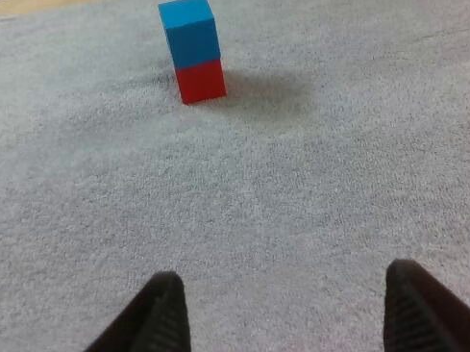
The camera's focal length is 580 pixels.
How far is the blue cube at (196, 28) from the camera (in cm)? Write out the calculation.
Actual span ≈ 3.9 cm
Edge pixels: (166, 37), (214, 24)
Span in the image = √((214 − 166)² + (37 − 24)²) = 50 px
Depth = focal length × actual span ÷ span in the image = 580 × 3.9 ÷ 50 = 45.2 cm
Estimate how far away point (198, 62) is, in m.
0.481
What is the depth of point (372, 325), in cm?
33.8
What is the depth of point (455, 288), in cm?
34.9
